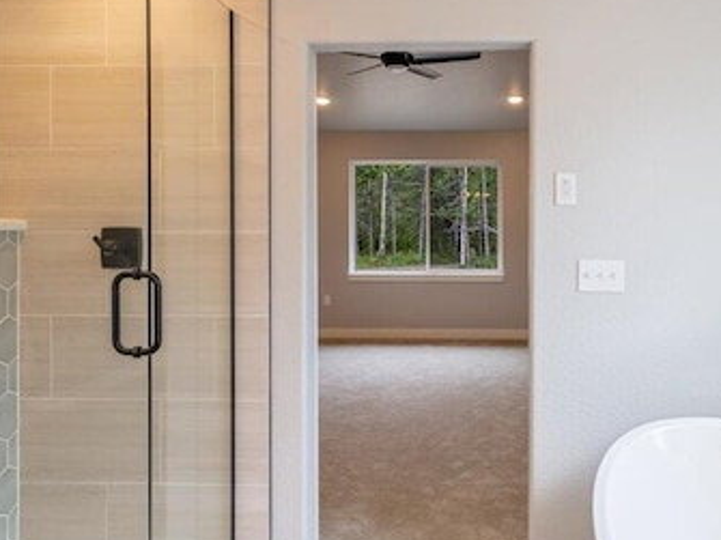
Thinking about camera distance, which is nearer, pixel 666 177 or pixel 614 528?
pixel 614 528

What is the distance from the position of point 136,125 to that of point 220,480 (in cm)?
130

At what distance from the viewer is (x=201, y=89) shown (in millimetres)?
2217

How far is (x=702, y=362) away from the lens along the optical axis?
204 centimetres

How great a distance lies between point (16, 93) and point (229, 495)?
158cm

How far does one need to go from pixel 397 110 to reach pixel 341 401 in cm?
283

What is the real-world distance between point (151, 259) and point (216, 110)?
22.6 inches

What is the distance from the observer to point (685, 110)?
1952mm

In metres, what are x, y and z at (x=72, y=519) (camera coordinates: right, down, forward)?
(-0.95, 0.83, 2.35)

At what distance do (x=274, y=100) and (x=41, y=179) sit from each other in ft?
2.66

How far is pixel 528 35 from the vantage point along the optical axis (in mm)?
2037

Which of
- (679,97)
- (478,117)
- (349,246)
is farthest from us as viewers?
(349,246)

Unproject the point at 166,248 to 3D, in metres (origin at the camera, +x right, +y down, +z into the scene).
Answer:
(-0.64, -0.09, 2.21)

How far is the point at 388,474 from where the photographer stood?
3420mm

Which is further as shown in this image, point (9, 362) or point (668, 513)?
point (9, 362)

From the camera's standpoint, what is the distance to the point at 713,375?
6.69 ft

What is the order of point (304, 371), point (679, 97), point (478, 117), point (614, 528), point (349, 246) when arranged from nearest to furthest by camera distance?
point (614, 528) < point (679, 97) < point (304, 371) < point (478, 117) < point (349, 246)

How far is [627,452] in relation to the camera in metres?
1.84

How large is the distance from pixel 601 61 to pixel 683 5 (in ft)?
1.17

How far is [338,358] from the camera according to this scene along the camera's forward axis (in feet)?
20.7

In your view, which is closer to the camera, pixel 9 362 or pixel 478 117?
pixel 9 362

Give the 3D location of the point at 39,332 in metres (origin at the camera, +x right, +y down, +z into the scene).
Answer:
(-1.07, 0.19, 2.31)

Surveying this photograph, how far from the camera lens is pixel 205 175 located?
2.26 meters
